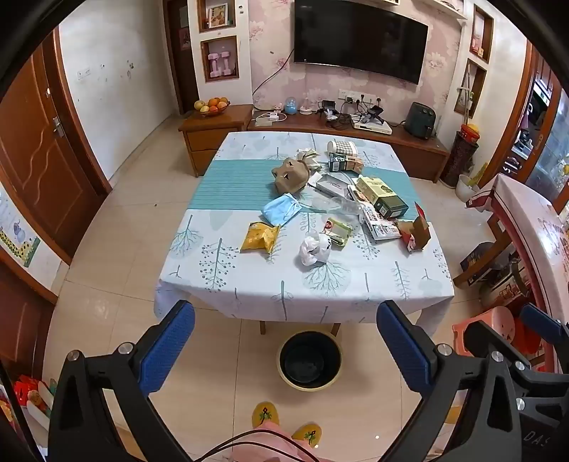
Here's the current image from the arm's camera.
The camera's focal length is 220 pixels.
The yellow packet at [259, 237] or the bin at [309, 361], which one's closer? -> The yellow packet.
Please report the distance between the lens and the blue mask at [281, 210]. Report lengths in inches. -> 19.6 in.
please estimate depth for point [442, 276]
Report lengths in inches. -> 16.2 in.
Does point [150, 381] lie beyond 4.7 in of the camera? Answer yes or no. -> No.
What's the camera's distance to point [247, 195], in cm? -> 55.7 cm.
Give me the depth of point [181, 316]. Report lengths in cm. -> 9.5 cm.
